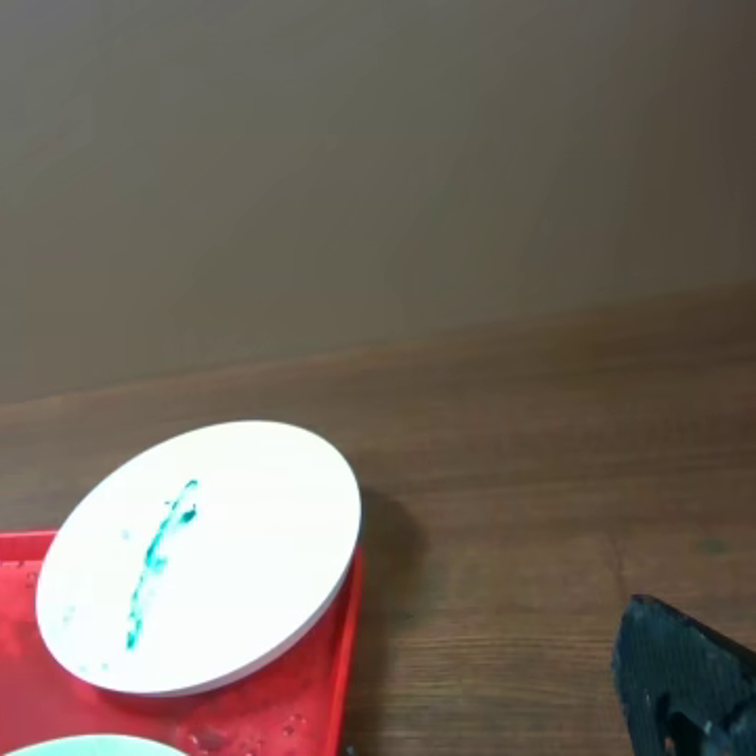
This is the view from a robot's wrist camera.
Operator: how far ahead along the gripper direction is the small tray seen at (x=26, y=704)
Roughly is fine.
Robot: About 16 centimetres, forward only.
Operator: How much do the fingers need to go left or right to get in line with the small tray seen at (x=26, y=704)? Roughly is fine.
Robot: Should be 13 centimetres left.
